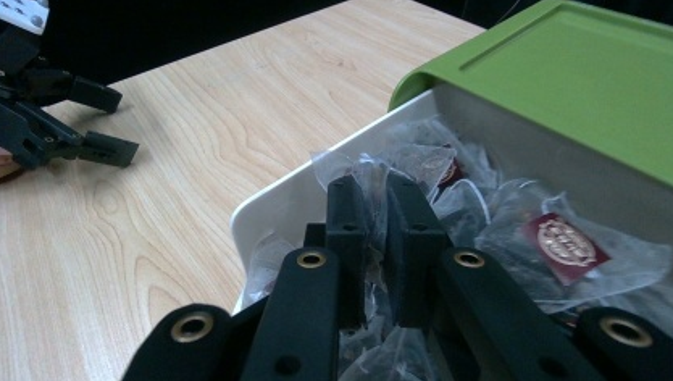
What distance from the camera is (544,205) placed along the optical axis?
0.10 m

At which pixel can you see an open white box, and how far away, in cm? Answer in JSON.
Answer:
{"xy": [276, 204], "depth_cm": 13.6}

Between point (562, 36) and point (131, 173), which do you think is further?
point (131, 173)

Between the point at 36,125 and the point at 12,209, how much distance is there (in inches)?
3.08

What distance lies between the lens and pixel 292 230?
0.487 feet

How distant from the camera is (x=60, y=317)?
0.21 meters

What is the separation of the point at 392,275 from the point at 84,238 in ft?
0.85

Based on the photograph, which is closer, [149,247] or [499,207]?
[499,207]

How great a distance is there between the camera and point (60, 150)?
25.1 centimetres

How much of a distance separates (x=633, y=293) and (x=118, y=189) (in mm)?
323

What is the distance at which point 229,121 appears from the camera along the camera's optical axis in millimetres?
342

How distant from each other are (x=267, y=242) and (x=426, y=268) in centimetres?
8.0

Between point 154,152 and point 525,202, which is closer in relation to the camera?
point 525,202

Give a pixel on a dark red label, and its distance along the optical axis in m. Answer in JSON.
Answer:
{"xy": [565, 242], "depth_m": 0.105}

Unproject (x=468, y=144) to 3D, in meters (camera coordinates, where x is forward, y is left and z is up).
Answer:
(0.172, -0.065, 0.023)

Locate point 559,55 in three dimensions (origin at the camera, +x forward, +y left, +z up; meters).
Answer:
(0.168, -0.107, 0.065)

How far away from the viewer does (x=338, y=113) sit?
347mm

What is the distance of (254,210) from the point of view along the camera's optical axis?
0.428 feet

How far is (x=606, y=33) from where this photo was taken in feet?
0.60
